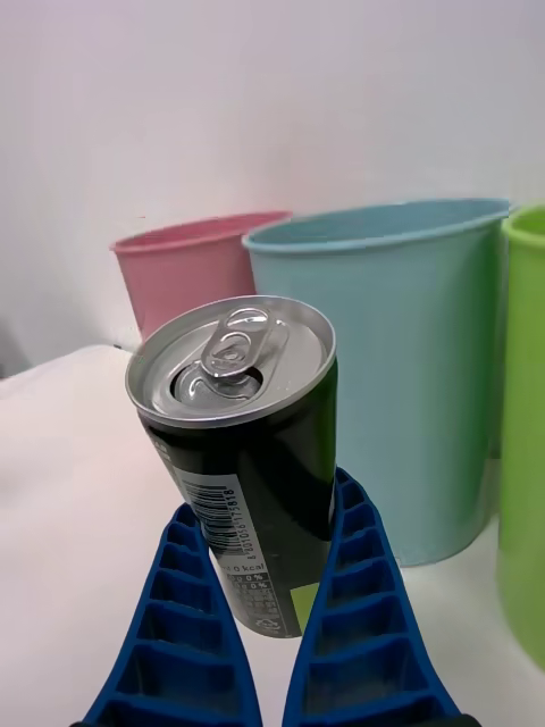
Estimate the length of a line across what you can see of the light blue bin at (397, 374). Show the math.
Actual size ~ 26.3 cm
Edge pixels: (374, 207), (415, 565)
Size in pixels = sqrt((415 - 374)**2 + (565 - 207)**2) = 360 px
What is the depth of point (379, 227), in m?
0.349
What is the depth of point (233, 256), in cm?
32.3
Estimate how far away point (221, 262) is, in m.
0.324
